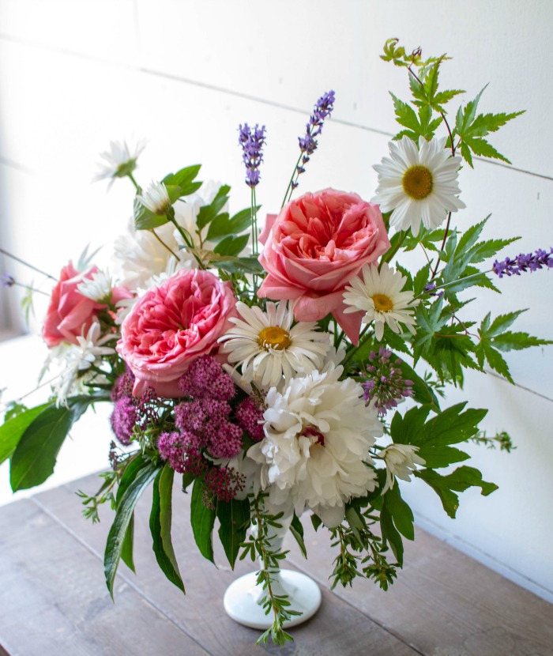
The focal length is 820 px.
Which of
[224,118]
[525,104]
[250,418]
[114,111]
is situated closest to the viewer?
[250,418]

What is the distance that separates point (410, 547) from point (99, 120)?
987 mm

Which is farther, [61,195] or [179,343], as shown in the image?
[61,195]

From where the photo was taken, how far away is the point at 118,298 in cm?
87

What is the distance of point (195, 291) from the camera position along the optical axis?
2.40 ft

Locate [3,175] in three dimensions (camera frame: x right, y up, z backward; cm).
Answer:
(-64, 36, -192)

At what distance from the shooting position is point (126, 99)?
147 centimetres

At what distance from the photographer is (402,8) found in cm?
94

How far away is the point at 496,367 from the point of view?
0.72 metres

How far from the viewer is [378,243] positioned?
2.20ft

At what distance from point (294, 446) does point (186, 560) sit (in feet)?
1.36

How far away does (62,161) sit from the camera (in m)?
1.70

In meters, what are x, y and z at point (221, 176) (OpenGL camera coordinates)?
(-0.09, 0.24, -1.29)

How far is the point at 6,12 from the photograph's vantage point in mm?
1713

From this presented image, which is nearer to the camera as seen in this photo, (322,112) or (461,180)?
(322,112)

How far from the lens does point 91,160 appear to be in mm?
1603

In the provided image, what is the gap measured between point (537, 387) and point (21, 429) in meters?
0.56

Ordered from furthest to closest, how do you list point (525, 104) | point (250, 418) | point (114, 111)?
point (114, 111), point (525, 104), point (250, 418)

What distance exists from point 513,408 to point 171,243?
1.41 feet

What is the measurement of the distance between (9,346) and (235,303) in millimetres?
1332

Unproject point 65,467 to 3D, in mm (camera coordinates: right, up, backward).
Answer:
(-396, -261, -1545)

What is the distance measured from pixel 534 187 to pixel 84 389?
20.8 inches

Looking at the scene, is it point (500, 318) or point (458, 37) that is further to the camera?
point (458, 37)
